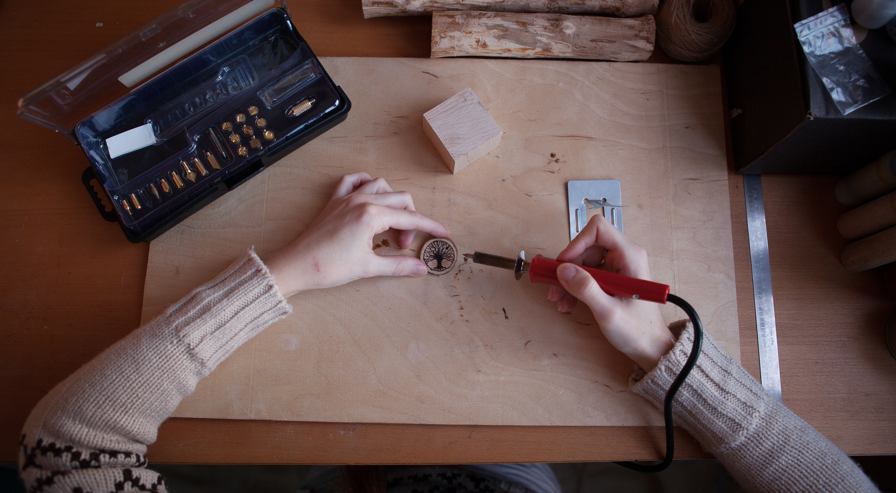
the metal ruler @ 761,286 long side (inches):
8.4
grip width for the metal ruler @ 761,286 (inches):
0.7
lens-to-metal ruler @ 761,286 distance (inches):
21.3
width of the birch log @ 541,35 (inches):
1.7
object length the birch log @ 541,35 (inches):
8.5
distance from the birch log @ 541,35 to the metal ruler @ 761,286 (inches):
12.7
